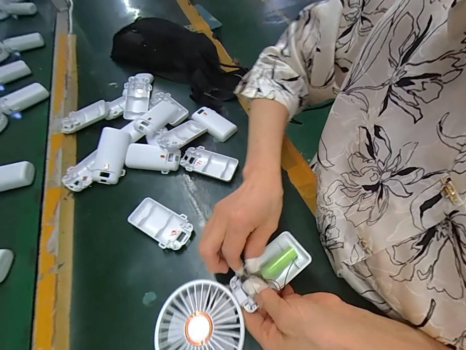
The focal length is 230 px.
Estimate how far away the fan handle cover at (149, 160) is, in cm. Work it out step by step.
Endpoints: (126, 154), (179, 162)
Real size ≈ 9.4 cm
Apparent size = √((179 − 126)² + (162 − 154)²) = 54 px
Distance from the camera = focal length × real size / apparent size = 230 × 9.4 / 54 = 40.0 cm
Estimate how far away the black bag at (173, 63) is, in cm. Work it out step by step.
Endpoints: (113, 35), (235, 97)
Real size ≈ 31.3 cm
Apparent size = √((235 − 113)² + (97 − 35)²) = 137 px
Distance from the camera = focal length × real size / apparent size = 230 × 31.3 / 137 = 52.5 cm
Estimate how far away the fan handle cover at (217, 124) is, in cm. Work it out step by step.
Endpoints: (197, 110), (231, 136)
Real size ≈ 8.3 cm
Apparent size = √((231 − 197)² + (136 − 110)²) = 43 px
Distance from the camera = focal length × real size / apparent size = 230 × 8.3 / 43 = 44.4 cm
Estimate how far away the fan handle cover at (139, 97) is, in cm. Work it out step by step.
Endpoints: (140, 77), (131, 120)
Real size ≈ 8.9 cm
Apparent size = √((140 − 131)² + (120 − 77)²) = 44 px
Distance from the camera = focal length × real size / apparent size = 230 × 8.9 / 44 = 46.5 cm
